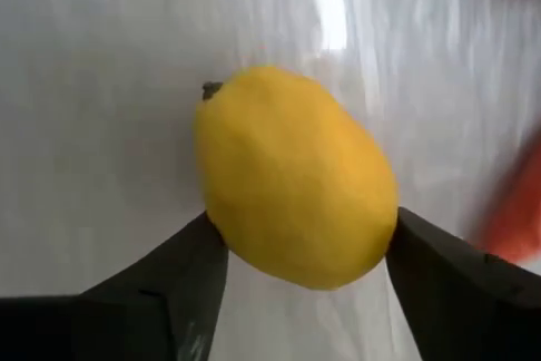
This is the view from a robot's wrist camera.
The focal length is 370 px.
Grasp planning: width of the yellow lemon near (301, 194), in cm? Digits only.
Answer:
5.8
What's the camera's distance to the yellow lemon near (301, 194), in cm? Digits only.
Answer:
8.2
